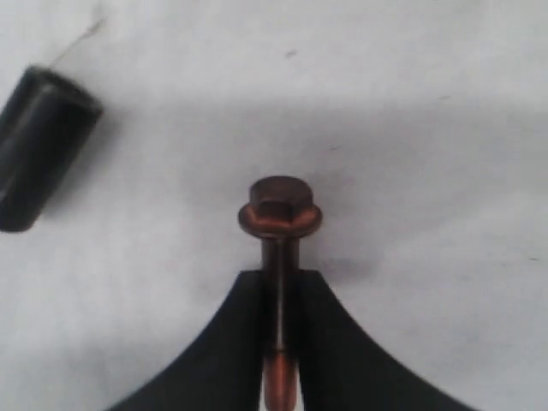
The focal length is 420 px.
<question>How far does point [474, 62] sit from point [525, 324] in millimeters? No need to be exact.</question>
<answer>About 99 mm.</answer>
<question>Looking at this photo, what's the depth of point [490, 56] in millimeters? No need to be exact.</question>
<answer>About 119 mm.</answer>
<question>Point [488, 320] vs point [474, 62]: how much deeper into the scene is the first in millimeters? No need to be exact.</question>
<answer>Looks like 34 mm.</answer>
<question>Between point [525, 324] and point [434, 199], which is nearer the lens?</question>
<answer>Closer: point [434, 199]</answer>
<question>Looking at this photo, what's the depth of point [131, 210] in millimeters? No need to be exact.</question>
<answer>119 mm from the camera.</answer>
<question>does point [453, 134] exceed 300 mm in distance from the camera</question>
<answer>no</answer>
